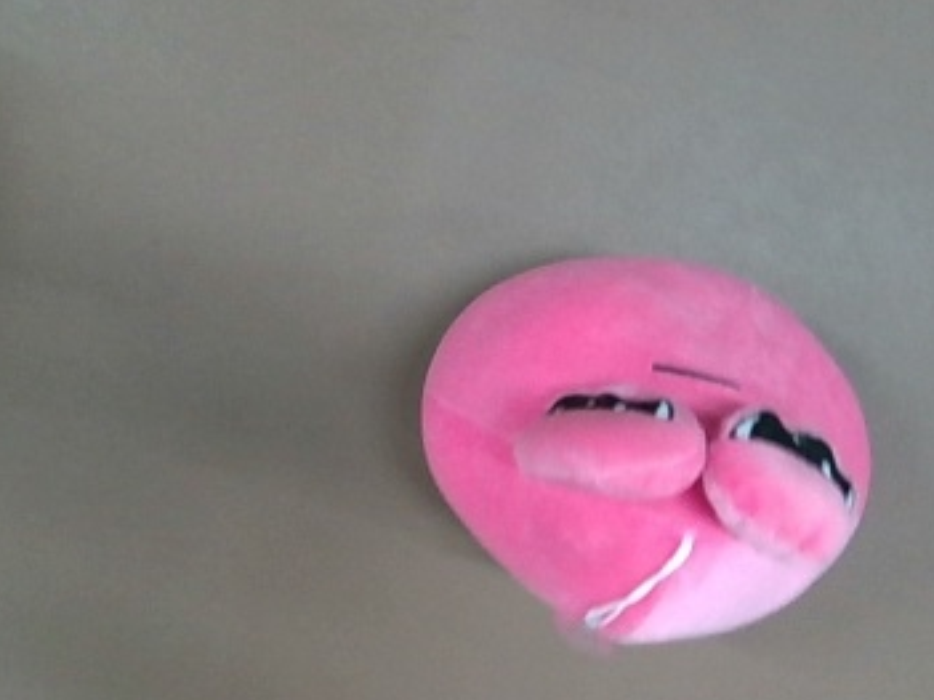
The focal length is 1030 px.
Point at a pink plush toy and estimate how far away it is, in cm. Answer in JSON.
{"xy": [645, 437], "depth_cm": 33.0}
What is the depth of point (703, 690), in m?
0.51
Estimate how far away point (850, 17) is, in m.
0.47
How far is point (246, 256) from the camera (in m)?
0.49
